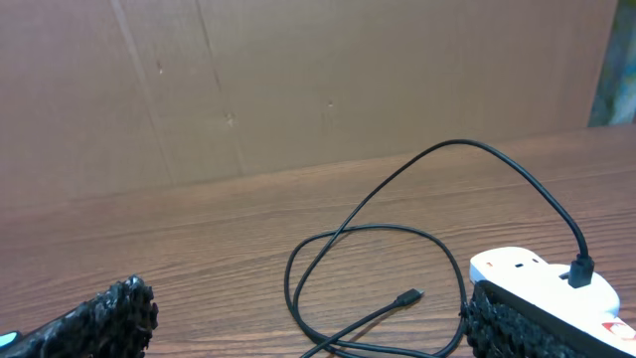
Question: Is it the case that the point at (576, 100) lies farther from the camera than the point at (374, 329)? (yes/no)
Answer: Yes.

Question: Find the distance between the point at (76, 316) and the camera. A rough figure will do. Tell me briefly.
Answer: Its depth is about 68 mm.

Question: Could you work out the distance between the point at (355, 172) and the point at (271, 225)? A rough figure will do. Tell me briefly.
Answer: Roughly 192 mm in a straight line.

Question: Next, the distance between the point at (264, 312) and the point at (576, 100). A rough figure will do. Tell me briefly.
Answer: Looks like 651 mm.

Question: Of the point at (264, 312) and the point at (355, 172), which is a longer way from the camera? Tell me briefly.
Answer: The farther one is the point at (355, 172).

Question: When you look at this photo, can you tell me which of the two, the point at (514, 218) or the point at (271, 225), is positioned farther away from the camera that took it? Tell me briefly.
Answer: The point at (271, 225) is more distant.

